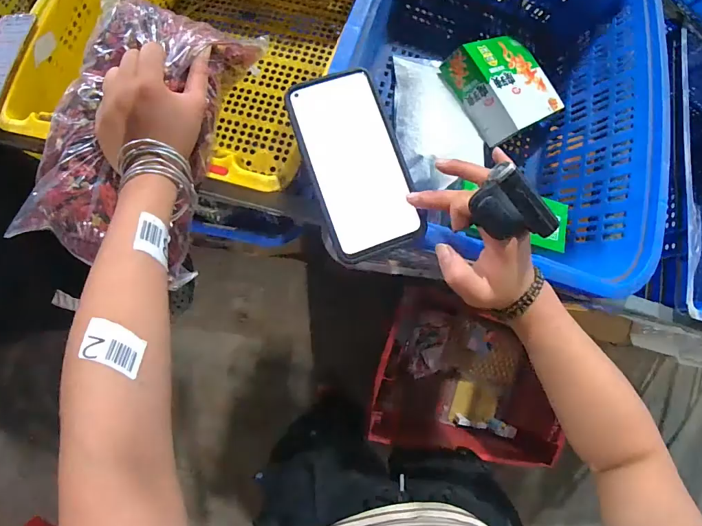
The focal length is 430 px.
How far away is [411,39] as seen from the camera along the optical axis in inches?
26.73

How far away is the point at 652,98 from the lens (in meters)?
0.440

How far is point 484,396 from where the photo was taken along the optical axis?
1347 mm

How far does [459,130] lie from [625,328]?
1.367 metres

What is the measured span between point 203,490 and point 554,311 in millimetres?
1267

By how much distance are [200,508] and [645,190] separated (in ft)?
4.747

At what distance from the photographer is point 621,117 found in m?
0.500

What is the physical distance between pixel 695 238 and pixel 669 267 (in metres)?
0.430

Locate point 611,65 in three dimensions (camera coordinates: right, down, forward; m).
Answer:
(0.403, -0.320, 0.525)

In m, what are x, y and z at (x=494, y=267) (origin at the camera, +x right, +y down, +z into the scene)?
(0.107, 0.003, 0.306)

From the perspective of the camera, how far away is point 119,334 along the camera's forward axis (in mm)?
218

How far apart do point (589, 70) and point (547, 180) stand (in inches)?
8.45

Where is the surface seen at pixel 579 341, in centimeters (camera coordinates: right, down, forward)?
(19.5, 6.8, 32.1)

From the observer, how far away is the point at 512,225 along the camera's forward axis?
0.948 ft

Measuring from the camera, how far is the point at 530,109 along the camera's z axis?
0.599 m

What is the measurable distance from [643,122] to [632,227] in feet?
0.515

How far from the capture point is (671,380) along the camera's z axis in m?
1.455

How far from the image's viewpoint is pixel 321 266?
1226mm
